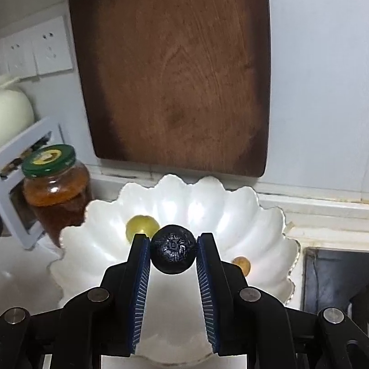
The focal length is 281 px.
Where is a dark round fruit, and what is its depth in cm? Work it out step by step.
Location: (173, 248)
Edge pixels: (173, 224), (173, 274)
Size in pixels = 274 - 224 = 50 px
Real size ≈ 2.3 cm
Depth = focal length · real size / size in pixels = 281 · 2.3 / 50 = 12.9 cm
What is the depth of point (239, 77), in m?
0.302
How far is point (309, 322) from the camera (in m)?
0.064
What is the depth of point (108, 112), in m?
0.394
